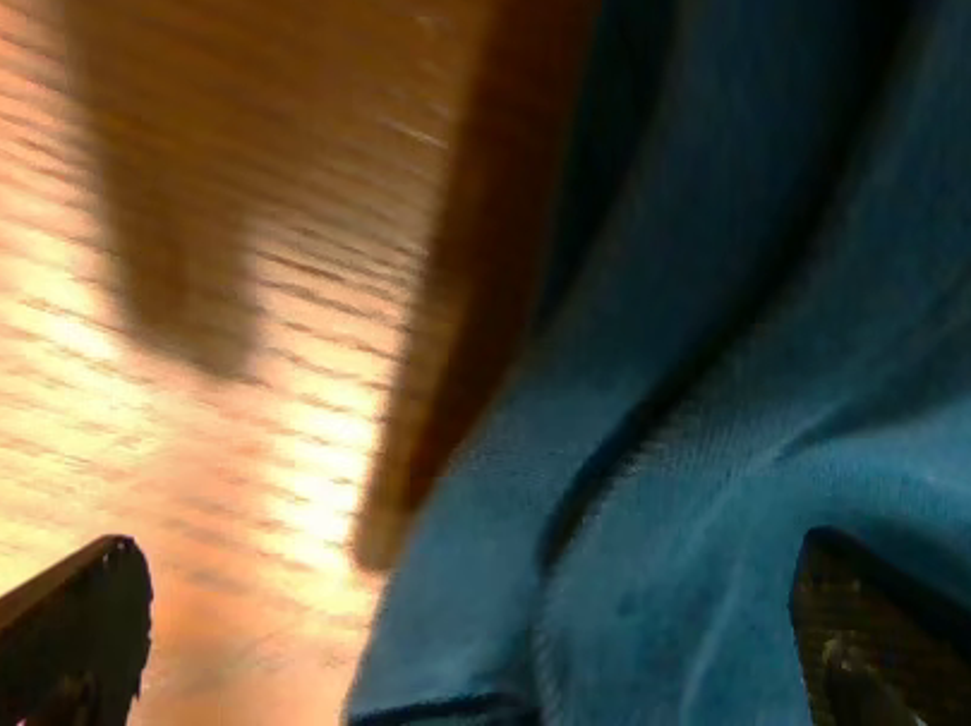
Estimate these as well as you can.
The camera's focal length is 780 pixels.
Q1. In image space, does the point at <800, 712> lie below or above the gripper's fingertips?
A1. below

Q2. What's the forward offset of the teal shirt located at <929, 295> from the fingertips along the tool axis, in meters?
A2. 0.037 meters

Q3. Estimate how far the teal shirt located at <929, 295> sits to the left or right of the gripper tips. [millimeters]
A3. 74 millimeters right

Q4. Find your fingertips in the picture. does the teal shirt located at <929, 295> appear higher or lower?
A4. higher

